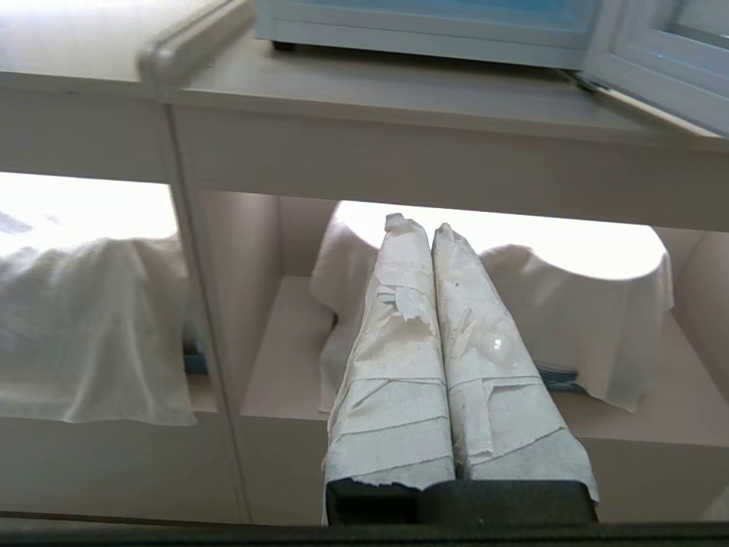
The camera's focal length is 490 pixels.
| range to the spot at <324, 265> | 787 millimeters. |
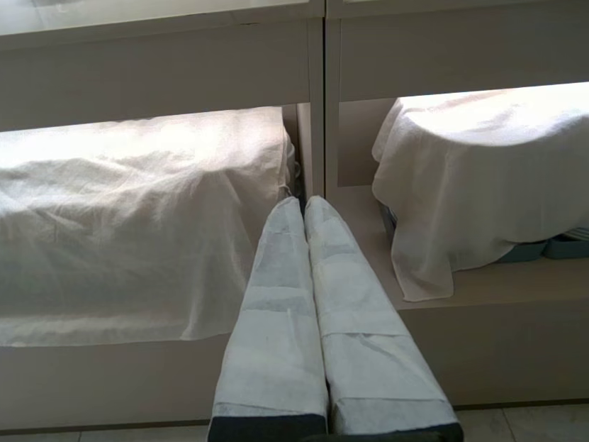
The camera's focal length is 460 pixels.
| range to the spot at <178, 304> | 781 millimeters. |
